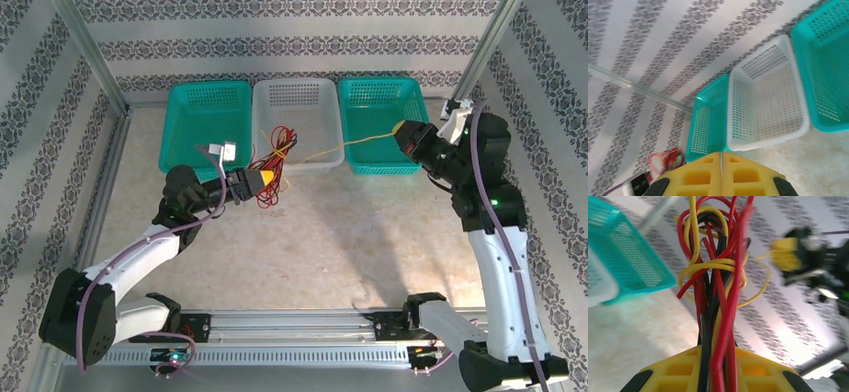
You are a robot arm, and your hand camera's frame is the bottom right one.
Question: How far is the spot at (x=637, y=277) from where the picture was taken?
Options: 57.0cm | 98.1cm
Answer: 57.0cm

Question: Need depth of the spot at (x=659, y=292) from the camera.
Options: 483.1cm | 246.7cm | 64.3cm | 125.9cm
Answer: 64.3cm

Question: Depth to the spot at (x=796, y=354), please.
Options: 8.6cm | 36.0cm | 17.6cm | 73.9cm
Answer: 73.9cm

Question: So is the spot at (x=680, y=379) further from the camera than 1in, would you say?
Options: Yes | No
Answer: Yes

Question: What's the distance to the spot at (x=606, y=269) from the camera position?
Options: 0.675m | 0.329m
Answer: 0.329m

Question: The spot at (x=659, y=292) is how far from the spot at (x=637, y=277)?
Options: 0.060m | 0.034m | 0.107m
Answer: 0.107m

